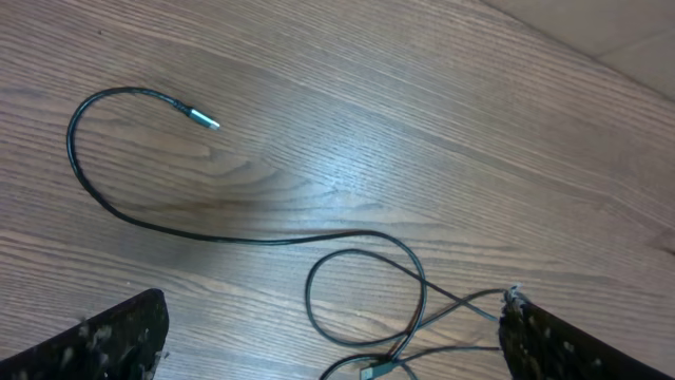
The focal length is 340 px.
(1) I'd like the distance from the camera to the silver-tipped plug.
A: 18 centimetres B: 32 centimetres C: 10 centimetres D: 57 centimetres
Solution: B
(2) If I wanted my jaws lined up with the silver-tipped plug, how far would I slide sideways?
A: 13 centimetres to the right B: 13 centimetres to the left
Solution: B
